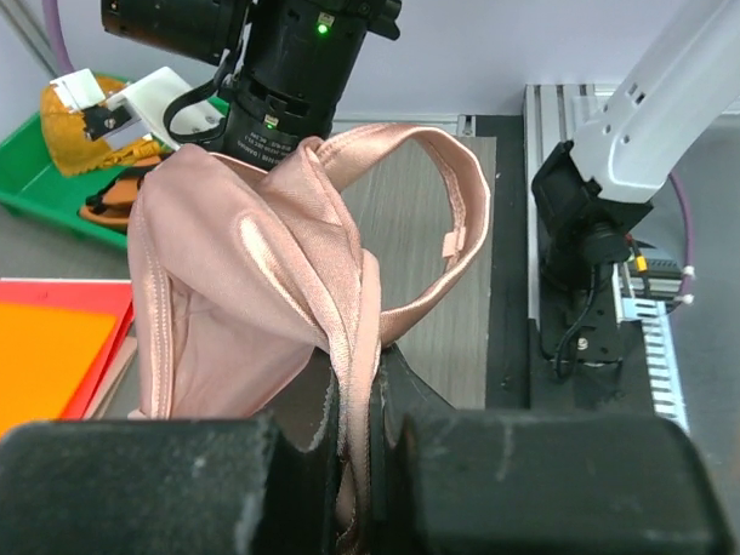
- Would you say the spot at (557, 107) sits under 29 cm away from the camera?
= no
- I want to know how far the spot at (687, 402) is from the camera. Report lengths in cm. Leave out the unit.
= 40.6
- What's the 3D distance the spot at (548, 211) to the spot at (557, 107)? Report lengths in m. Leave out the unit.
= 0.312
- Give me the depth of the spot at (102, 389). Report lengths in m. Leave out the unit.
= 0.473
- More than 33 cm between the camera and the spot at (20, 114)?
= yes
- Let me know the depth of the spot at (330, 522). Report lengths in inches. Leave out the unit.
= 2.4
